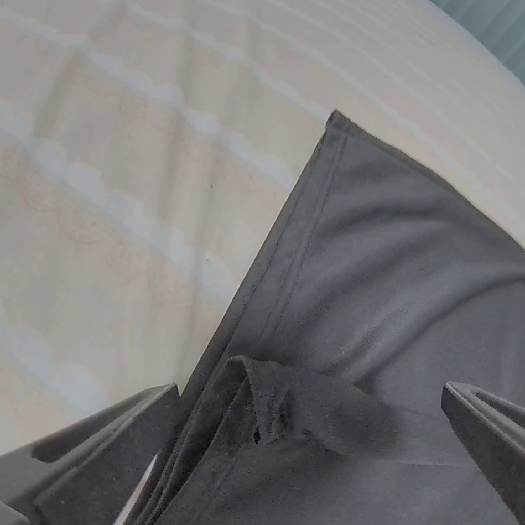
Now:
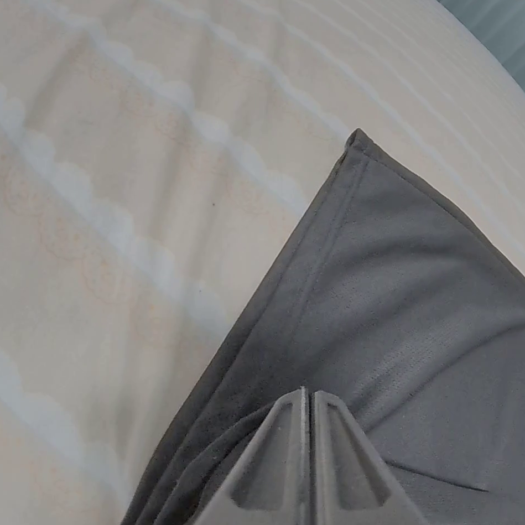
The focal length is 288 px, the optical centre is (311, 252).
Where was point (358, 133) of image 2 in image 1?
[335, 113]
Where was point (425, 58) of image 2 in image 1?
[397, 40]
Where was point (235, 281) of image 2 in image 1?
[237, 249]
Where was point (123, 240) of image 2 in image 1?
[135, 222]
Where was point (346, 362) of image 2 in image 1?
[343, 313]
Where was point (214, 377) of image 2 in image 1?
[226, 333]
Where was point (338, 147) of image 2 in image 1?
[318, 128]
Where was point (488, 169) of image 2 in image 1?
[467, 138]
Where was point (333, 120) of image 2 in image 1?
[311, 105]
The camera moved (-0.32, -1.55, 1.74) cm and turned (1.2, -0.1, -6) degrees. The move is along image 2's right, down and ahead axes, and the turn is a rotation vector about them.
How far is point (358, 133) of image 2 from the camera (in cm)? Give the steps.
Same point in image 1: (335, 113)
Lens distortion: too large to triangulate
Depth by eye: about 19.4 cm
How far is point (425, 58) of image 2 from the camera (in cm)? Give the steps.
Same point in image 1: (397, 40)
Lens distortion: too large to triangulate
Depth by eye: about 36.5 cm
